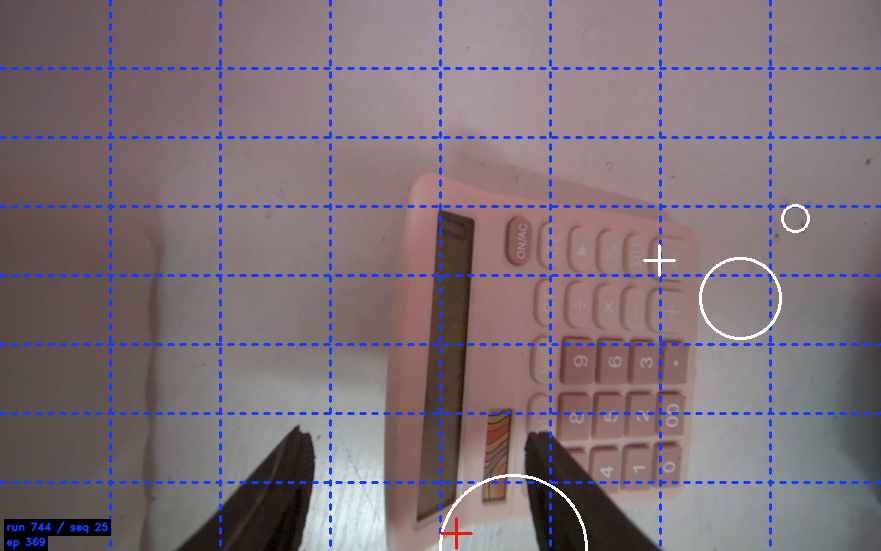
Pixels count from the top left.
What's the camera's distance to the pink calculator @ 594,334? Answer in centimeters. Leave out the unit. 12.9
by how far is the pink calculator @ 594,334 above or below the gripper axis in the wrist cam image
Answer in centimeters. up: 1.0
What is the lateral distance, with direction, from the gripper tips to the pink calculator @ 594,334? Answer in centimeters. right: 7.0
